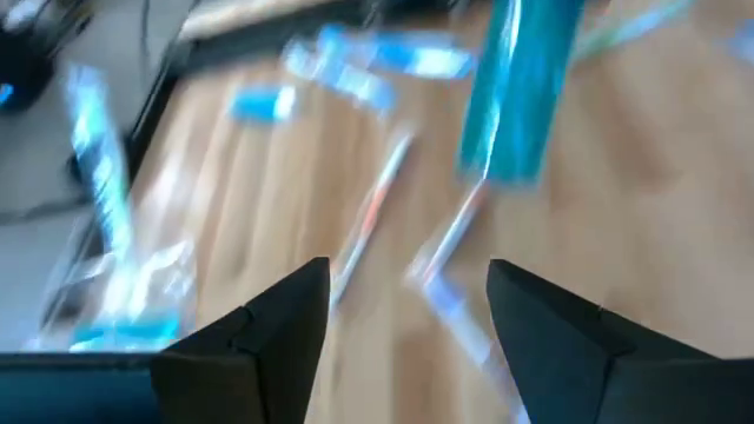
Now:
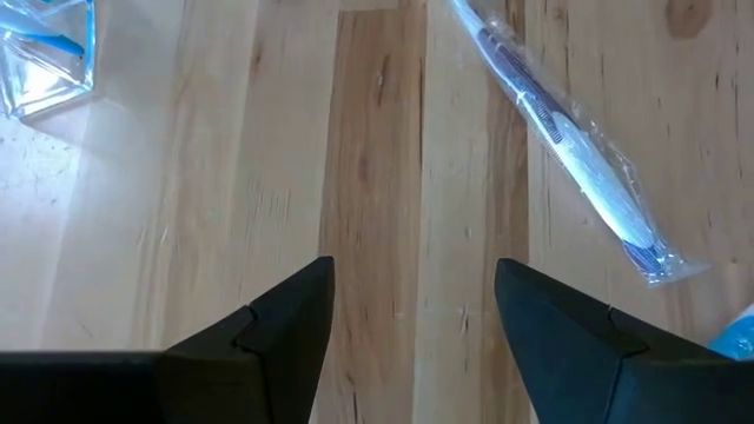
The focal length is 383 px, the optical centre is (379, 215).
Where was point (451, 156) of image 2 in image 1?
out of view
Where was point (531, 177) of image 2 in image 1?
out of view
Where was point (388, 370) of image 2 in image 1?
out of view
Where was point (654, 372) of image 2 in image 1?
on the gripper
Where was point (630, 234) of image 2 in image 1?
out of view
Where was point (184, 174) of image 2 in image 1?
out of view
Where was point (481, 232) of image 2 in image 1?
out of view
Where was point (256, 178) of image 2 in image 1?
out of view
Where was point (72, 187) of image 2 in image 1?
out of view
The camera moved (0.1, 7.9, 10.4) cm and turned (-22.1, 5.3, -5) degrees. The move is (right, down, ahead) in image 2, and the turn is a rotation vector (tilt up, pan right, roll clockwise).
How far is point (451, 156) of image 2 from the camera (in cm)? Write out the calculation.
Same point in image 1: out of view, so can't triangulate
Estimated depth ≈ 16.5 cm
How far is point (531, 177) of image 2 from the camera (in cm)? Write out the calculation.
Same point in image 1: out of view, so can't triangulate
Estimated depth ≈ 15.7 cm
